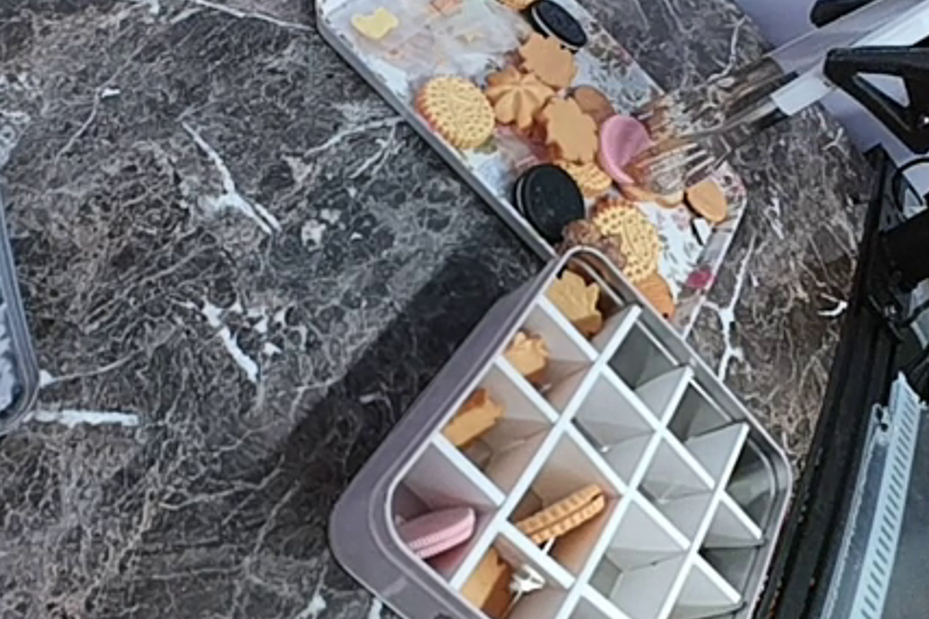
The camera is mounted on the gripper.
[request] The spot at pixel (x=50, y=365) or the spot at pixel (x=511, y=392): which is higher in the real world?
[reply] the spot at pixel (x=511, y=392)
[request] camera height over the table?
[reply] 0.292 m
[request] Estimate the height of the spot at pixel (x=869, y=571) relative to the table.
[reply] 0.000 m
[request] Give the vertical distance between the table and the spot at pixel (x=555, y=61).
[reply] 0.019 m
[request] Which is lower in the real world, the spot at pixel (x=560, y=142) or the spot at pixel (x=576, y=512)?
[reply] the spot at pixel (x=560, y=142)
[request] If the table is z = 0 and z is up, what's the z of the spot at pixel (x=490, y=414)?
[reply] 0.036 m
